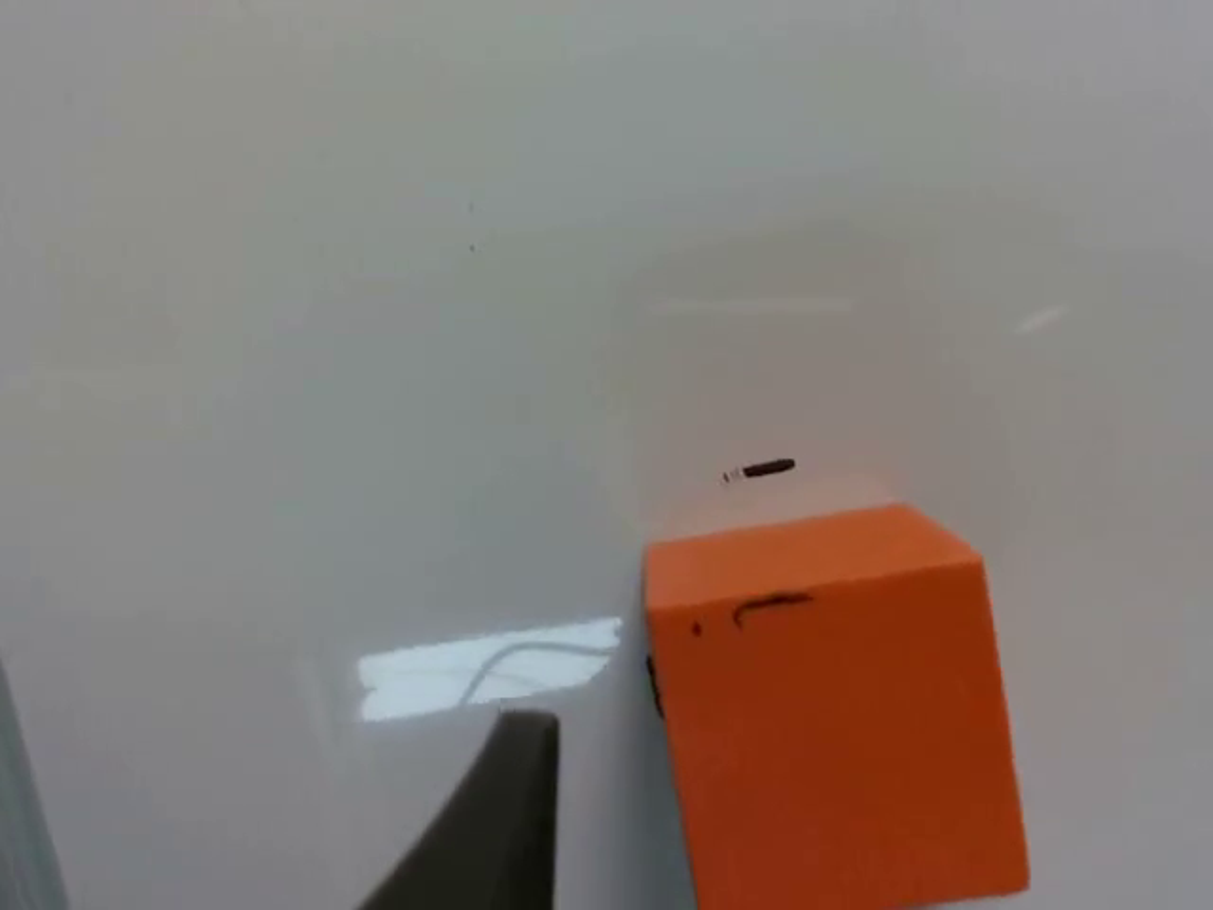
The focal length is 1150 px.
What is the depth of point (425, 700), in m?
0.220
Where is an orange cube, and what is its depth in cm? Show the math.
Pixel: (827, 649)
Edge pixels: (670, 742), (1001, 691)
Size in pixels = √((1001 − 670)² + (742 − 691)²) = 335 px
Actual size ≈ 4.7 cm
Depth = focal length × actual size ÷ size in pixels = 1150 × 4.7 ÷ 335 = 16.1 cm
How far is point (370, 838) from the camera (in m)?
0.223
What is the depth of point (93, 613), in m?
0.221
